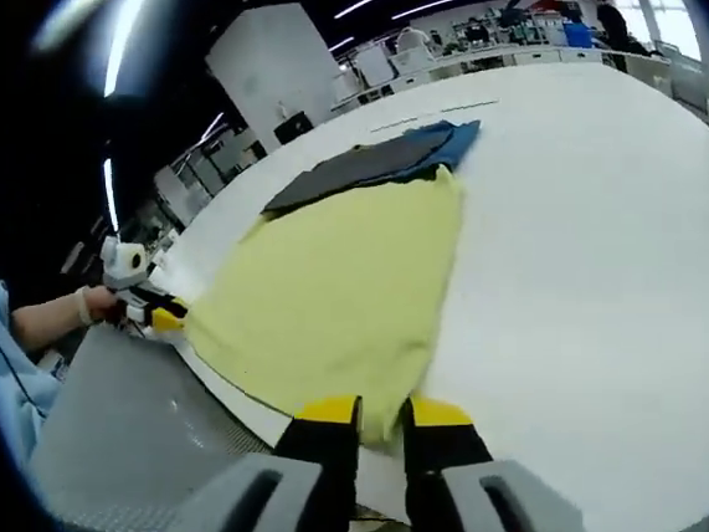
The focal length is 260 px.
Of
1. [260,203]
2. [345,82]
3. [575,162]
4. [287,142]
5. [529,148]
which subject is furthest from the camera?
[287,142]

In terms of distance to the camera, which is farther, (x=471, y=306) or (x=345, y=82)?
(x=345, y=82)

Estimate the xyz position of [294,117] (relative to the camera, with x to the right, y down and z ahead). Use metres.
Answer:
(-0.673, -1.600, 2.458)

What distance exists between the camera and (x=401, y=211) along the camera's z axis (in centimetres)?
23.1

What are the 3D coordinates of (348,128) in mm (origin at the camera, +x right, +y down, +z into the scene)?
(-27, -431, 744)

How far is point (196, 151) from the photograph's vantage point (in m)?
4.745

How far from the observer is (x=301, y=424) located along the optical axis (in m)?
0.078

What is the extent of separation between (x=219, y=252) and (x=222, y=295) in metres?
0.198

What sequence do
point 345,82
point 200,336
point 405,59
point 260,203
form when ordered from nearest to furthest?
point 200,336
point 260,203
point 405,59
point 345,82

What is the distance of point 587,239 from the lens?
112mm

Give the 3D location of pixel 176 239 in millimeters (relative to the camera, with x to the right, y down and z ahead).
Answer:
(-1097, -170, 1338)

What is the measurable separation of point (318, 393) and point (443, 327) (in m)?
0.082

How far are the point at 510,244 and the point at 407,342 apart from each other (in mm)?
90

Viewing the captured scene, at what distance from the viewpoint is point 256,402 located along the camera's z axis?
16.0 centimetres

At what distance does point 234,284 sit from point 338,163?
0.864 ft

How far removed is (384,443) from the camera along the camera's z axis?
10.2 centimetres

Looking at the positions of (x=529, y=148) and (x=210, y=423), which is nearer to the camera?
(x=210, y=423)

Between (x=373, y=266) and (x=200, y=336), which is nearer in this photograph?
(x=373, y=266)

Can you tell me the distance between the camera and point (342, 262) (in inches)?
8.67

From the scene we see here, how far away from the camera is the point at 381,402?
0.384ft

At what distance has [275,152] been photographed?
141.0 cm

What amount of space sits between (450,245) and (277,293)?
16.1cm
